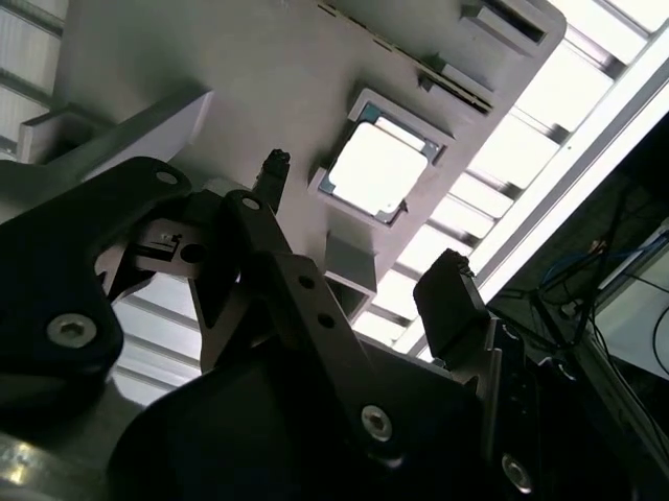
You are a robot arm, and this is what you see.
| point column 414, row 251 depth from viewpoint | 0.275 m |
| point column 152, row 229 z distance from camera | 0.093 m |
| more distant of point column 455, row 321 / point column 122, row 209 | Point column 455, row 321 |
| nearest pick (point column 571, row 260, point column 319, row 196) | Point column 319, row 196 |
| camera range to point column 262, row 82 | 0.215 m |
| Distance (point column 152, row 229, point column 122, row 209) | 0.009 m |
